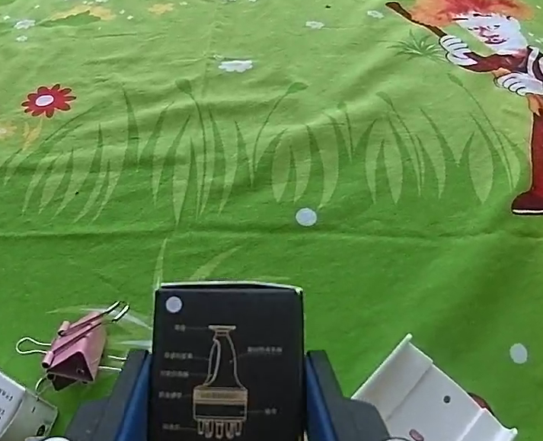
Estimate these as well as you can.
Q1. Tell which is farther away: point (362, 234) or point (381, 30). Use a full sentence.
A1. Checking point (362, 234) against point (381, 30), the farther from the camera turns out to be point (381, 30).

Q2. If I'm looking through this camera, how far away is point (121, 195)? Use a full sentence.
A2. From the look of it, point (121, 195) is 232 millimetres from the camera.

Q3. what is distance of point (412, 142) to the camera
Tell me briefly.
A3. Point (412, 142) has a depth from the camera of 253 millimetres.

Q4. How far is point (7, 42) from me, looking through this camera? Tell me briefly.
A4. Point (7, 42) is at a depth of 324 millimetres.

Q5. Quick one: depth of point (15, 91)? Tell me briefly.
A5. The range from the camera to point (15, 91) is 285 millimetres.

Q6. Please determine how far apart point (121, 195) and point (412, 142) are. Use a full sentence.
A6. A string stretched from point (121, 195) to point (412, 142) would measure 160 millimetres.

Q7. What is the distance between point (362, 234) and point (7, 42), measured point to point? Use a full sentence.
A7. Point (7, 42) lies at a distance from point (362, 234) of about 319 millimetres.

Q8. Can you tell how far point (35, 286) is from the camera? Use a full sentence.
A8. Seen from the camera, point (35, 286) lies at a depth of 203 millimetres.

